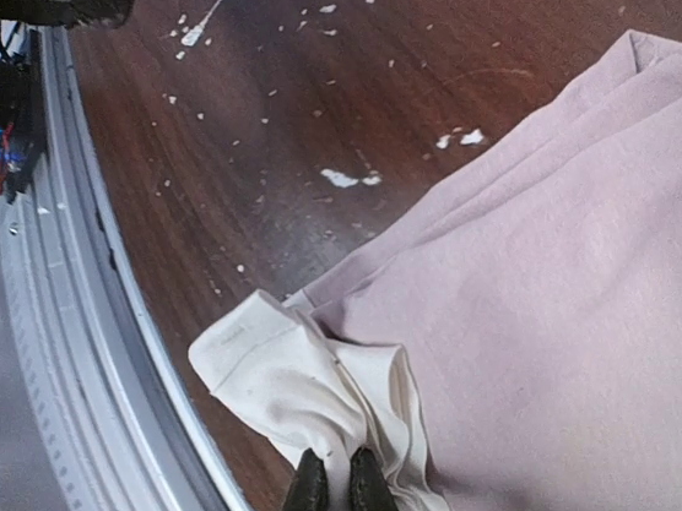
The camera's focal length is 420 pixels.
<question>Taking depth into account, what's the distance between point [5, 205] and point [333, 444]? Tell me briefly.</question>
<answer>Point [5, 205] and point [333, 444] sit about 0.34 m from each other.</answer>
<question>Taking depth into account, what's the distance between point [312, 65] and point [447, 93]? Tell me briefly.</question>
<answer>Point [312, 65] and point [447, 93] sit about 0.05 m from each other.</answer>
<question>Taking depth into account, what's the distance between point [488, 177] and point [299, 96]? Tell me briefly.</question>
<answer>Point [488, 177] and point [299, 96] sit about 0.06 m from each other.</answer>
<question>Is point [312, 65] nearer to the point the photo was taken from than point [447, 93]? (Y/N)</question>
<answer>N</answer>
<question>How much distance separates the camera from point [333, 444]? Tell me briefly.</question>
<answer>The camera is separated from point [333, 444] by 0.08 m.</answer>
